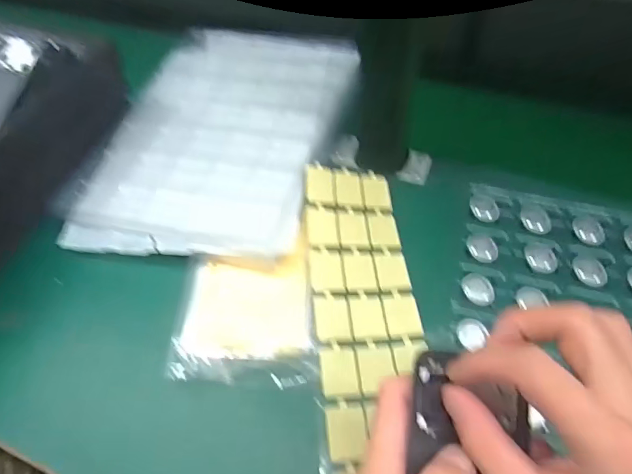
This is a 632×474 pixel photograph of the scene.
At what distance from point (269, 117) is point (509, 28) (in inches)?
32.02

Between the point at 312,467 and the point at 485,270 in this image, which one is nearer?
the point at 312,467

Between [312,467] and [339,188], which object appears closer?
[312,467]

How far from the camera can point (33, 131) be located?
1.265 ft

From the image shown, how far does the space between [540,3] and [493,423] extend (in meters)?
1.004

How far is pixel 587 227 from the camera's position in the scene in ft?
1.277

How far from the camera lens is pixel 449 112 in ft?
3.882

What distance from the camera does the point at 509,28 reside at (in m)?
1.000

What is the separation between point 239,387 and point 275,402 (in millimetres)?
30

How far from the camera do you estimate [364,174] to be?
424 millimetres

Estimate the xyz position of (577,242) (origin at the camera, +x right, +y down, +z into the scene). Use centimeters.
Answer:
(23.1, 0.5, 38.4)

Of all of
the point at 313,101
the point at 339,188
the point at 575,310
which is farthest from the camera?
the point at 313,101

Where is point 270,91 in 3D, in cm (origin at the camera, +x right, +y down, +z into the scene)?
(-5.0, -16.2, 48.3)

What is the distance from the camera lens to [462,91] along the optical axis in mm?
1167

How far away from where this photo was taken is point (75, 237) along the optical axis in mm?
398

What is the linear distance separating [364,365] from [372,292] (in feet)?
0.205

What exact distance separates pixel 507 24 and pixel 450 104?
0.234 m

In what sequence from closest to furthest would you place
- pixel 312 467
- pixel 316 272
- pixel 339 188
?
pixel 312 467, pixel 316 272, pixel 339 188

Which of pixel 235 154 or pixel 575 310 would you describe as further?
pixel 235 154

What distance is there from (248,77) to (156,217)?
20.6cm

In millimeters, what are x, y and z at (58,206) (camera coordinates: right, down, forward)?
(-244, -29, 411)

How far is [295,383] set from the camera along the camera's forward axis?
32.9 cm

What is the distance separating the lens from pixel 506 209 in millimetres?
406
